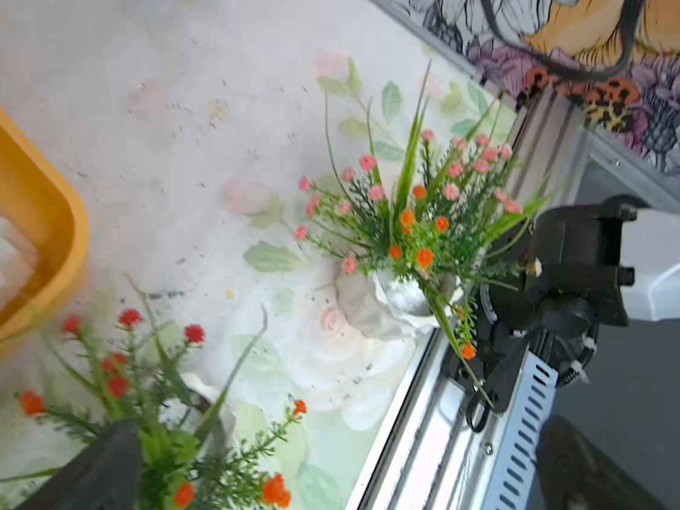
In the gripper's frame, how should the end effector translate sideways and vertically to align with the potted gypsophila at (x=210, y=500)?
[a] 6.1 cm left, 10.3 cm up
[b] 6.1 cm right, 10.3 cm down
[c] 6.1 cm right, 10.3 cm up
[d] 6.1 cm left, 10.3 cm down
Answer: d
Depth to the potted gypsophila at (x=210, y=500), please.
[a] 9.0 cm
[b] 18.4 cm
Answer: b
